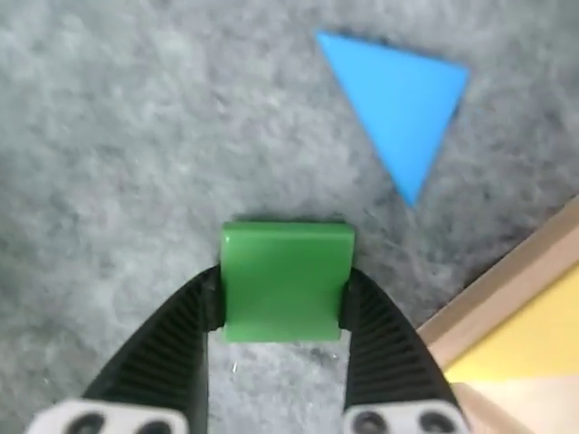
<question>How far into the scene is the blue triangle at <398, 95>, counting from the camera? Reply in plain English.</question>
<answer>The blue triangle at <398, 95> sits about 9.3 cm away.</answer>
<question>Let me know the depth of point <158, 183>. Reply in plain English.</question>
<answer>I'd estimate 11.2 cm.</answer>
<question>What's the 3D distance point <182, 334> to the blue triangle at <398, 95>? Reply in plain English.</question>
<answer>About 7.4 cm, straight-line.</answer>
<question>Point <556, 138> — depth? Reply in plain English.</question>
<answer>It's 10.3 cm away.</answer>
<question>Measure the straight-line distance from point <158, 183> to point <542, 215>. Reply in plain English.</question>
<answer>That's roughly 10.4 cm.</answer>
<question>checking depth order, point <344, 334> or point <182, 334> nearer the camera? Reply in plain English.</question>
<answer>Point <182, 334> sits closer.</answer>
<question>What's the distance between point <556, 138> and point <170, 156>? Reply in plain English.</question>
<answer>It's about 9.8 cm.</answer>
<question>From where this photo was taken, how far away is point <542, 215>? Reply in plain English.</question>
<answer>Looks like 11.1 cm.</answer>
